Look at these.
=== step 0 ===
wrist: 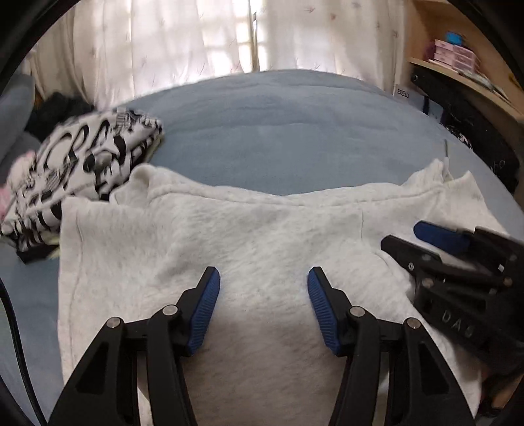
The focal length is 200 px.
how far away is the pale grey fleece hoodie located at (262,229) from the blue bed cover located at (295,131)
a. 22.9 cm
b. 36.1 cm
a.
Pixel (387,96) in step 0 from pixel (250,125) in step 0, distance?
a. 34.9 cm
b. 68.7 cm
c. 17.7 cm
b.
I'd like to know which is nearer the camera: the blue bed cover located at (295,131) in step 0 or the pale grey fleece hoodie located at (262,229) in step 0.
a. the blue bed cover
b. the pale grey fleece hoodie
b.
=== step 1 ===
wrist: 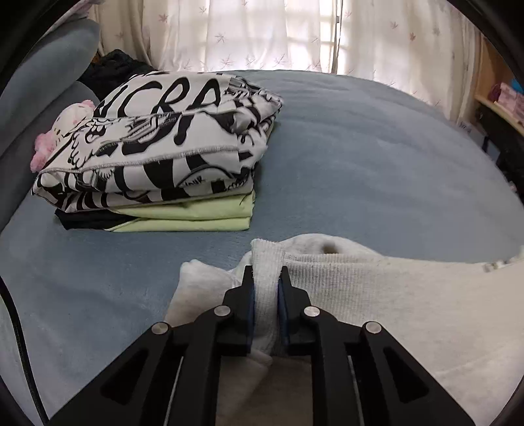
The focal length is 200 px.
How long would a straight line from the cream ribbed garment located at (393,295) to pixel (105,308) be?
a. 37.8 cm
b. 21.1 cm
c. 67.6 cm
b.
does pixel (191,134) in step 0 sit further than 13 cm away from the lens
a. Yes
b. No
a.
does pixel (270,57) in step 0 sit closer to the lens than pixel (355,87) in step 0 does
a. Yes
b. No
b.
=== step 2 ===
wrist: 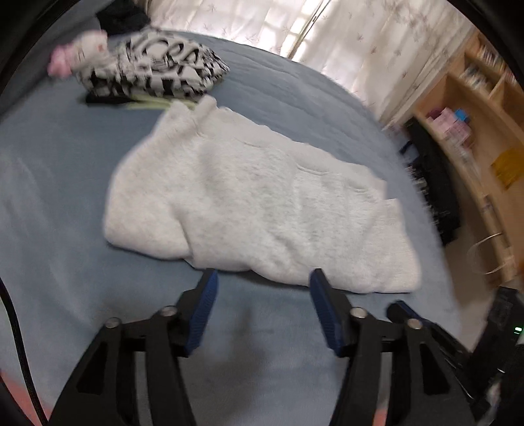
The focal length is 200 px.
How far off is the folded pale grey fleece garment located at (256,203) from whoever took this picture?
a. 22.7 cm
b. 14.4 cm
a.
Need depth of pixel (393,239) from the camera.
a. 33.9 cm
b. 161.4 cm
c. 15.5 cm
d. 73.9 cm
a.
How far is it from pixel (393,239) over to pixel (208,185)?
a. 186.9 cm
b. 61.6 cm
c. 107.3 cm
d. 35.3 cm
d.
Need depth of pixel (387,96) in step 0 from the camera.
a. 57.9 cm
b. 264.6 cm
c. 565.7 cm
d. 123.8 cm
a.
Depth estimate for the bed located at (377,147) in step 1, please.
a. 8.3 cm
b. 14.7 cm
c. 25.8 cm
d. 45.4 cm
c.
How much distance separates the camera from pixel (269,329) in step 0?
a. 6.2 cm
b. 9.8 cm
b.
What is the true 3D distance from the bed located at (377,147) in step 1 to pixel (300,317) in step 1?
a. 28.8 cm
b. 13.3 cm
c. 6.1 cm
a.
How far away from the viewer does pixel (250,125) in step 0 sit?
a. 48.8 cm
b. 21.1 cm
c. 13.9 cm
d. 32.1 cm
d.
